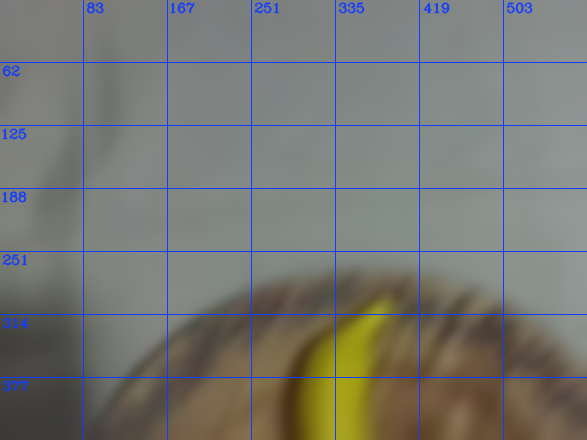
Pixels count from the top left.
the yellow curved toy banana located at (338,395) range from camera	405 mm
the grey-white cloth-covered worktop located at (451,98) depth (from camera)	500 mm
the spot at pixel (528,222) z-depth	475 mm
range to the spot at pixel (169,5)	495 mm
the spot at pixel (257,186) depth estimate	465 mm
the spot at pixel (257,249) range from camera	453 mm
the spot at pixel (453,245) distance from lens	466 mm
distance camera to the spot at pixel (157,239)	447 mm
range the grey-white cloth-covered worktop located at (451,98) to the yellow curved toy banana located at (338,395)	217 mm
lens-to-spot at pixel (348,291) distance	437 mm
